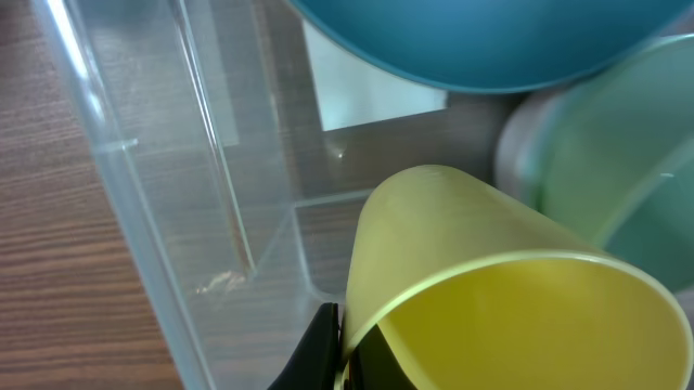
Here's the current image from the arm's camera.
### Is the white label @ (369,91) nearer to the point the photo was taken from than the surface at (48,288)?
yep

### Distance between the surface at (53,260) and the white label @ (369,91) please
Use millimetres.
224 millimetres

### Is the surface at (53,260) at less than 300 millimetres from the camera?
yep

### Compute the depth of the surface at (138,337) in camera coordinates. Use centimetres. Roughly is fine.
24 centimetres

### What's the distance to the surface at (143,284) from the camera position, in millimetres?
229 millimetres

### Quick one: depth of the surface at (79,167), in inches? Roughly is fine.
8 inches

